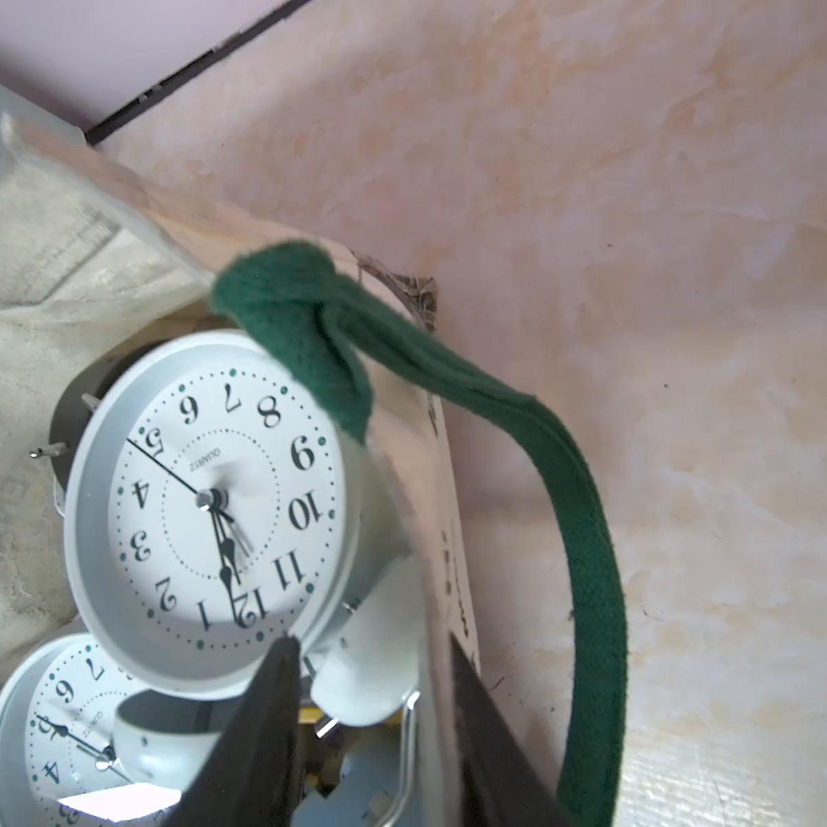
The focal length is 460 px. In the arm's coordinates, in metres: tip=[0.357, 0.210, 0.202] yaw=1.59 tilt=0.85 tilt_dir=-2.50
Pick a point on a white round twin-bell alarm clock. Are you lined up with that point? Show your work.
White round twin-bell alarm clock: pixel (234, 535)
Spot straight below the gripper: (558, 562)
Gap right in the image: about -0.061 m
Gap up in the image: about 0.019 m
Image right, in the arm's axes = (cos(yaw), sin(yaw)) = (cos(1.59), sin(1.59)) = (-0.019, 1.000)
Image up, in the arm's axes = (-sin(yaw), cos(yaw)) = (-1.000, -0.019)
Move = gap right * image right + gap up * image up = -0.061 * (-0.019, 1.000) + 0.019 * (-1.000, -0.019) = (-0.018, -0.061) m
Goal = tip + move = (0.357, 0.210) + (-0.018, -0.061) = (0.339, 0.149) m
Distance to move = sqrt((-0.018)^2 + (-0.061)^2) = 0.064 m
Lined up (within 0.02 m)? 0.064 >= 0.02, so no
